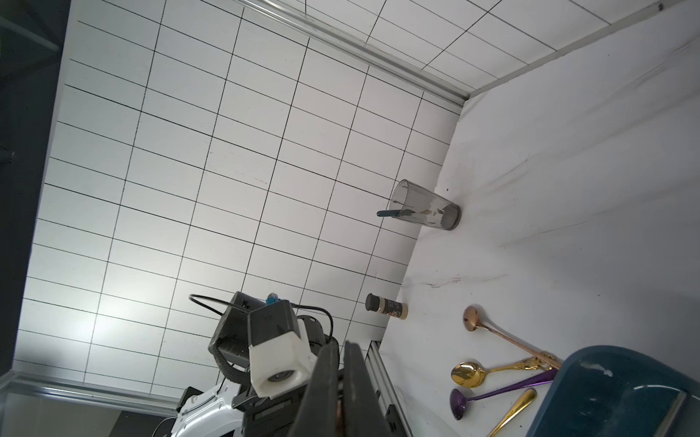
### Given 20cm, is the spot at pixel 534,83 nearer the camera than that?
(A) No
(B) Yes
A

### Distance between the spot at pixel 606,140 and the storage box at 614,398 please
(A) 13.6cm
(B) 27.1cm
B

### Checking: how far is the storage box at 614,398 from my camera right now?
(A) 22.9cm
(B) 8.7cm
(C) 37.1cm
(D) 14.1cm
A

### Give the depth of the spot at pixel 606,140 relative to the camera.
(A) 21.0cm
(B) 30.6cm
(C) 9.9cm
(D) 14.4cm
B

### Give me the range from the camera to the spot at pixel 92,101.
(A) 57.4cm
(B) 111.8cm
A

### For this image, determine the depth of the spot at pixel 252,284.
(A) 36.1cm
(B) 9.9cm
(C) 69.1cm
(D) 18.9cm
C

